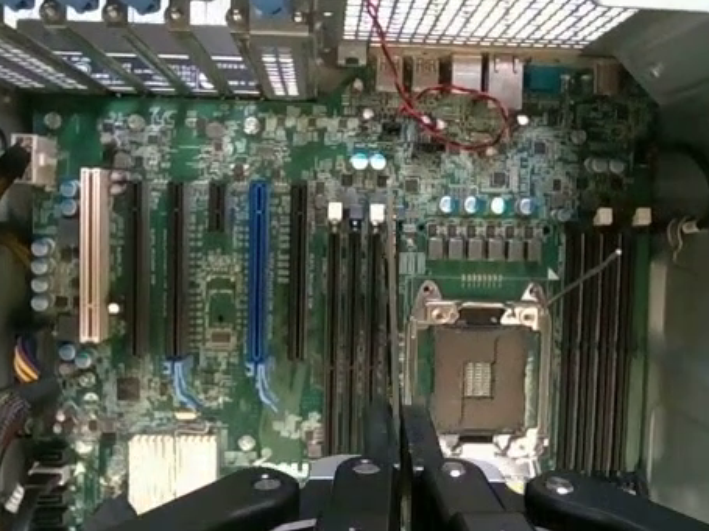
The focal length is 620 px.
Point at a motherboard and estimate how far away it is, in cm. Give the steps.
Location: (257, 268)
Edge pixels: (40, 319), (563, 273)
Apparent size = √((563 − 40)² + (319 − 273)²) = 525 px
True size ≈ 27.6 cm
Distance from the camera = focal length × true size ÷ apparent size = 620 × 27.6 ÷ 525 = 32.6 cm
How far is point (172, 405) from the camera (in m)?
0.322
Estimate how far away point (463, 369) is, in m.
0.325
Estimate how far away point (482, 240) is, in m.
0.320
